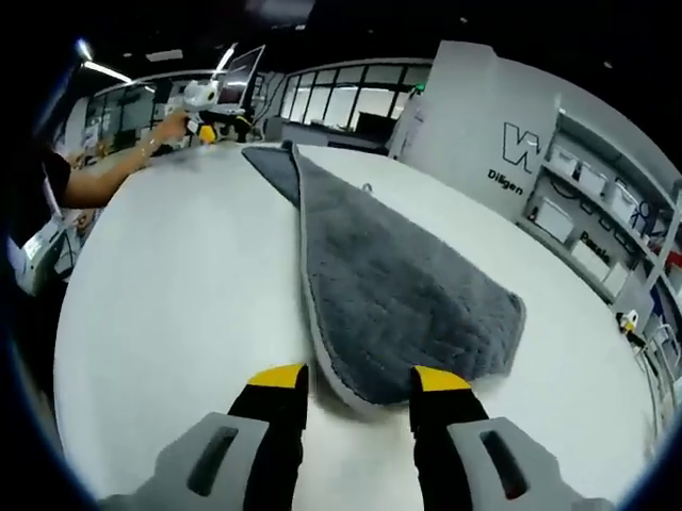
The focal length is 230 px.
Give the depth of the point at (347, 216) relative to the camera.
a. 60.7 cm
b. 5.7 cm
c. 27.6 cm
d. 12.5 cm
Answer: c.
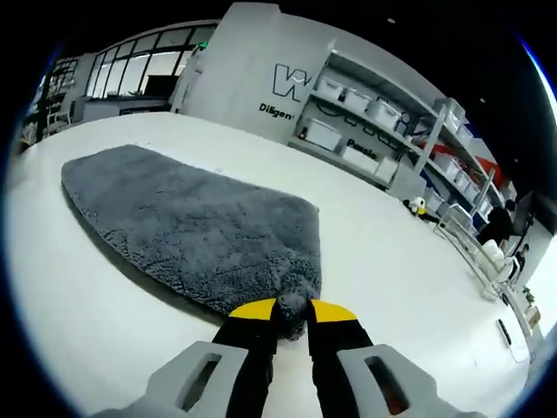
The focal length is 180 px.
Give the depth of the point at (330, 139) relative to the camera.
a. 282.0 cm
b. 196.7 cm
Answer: b.
